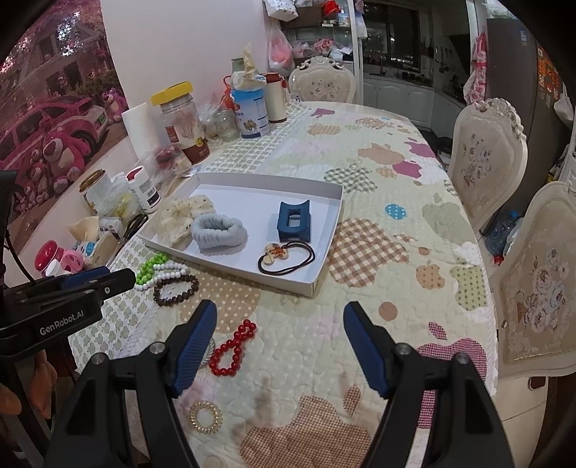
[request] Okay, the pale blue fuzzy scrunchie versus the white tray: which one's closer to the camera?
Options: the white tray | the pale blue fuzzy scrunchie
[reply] the pale blue fuzzy scrunchie
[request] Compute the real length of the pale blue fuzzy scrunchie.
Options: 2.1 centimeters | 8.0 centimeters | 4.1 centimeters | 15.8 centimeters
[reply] 8.0 centimeters
